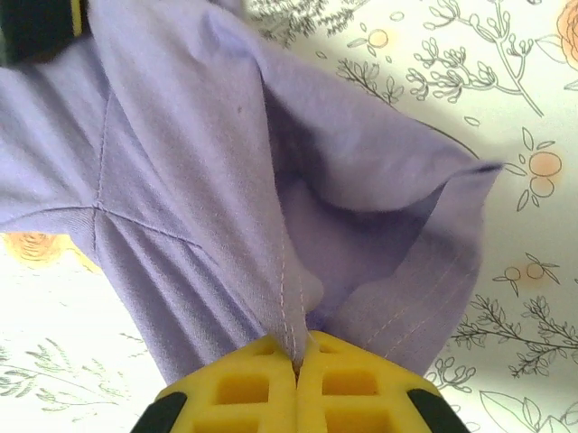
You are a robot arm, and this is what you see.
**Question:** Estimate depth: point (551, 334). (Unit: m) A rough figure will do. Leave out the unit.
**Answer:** 0.15

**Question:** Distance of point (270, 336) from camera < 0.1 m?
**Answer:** yes

